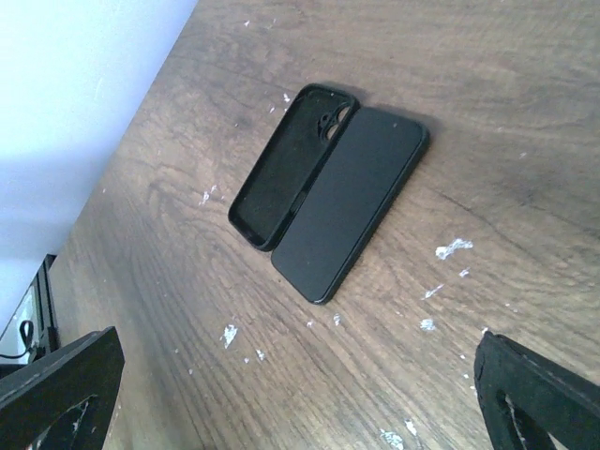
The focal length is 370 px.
Relative to where the gripper currently aims, the phone seen at <373, 158> lies 5.0 cm to the right and 0.3 cm up.
The case lip seen at <274, 238> lies roughly 21.2 cm from the fingertips.
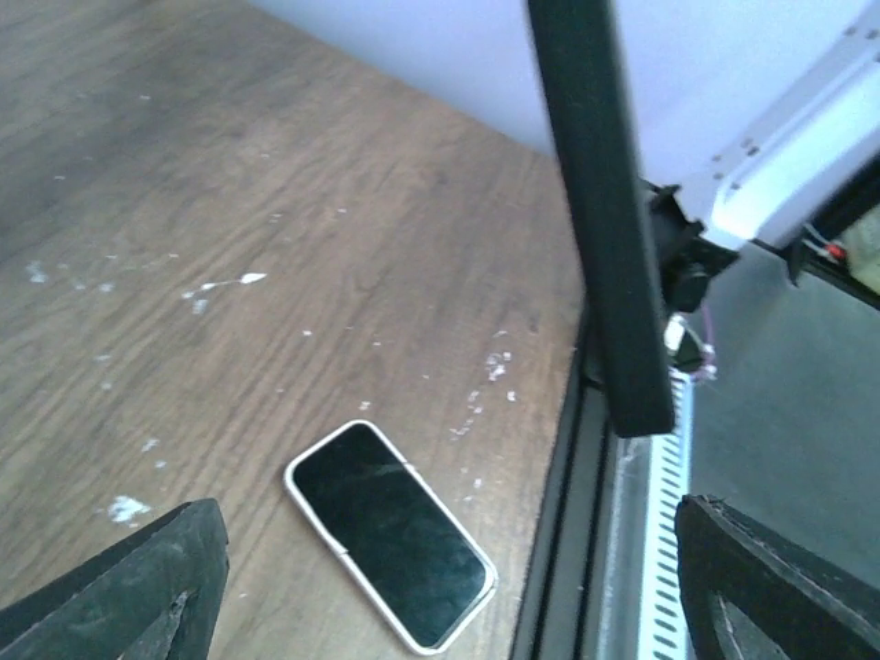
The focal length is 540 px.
Relative to where the gripper currently aims, the phone case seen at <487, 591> lies 2.7 cm to the right and 23.6 cm down.
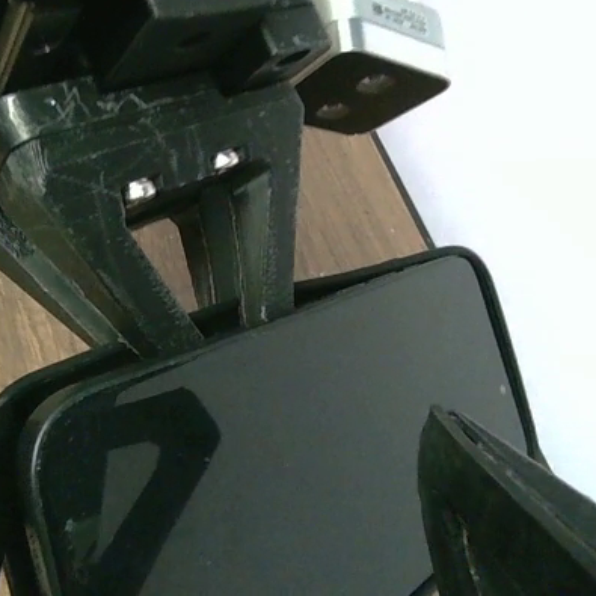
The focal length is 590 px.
Relative to where the gripper currently aims, the black phone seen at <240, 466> lies 0.2 cm to the right and 1.7 cm down.
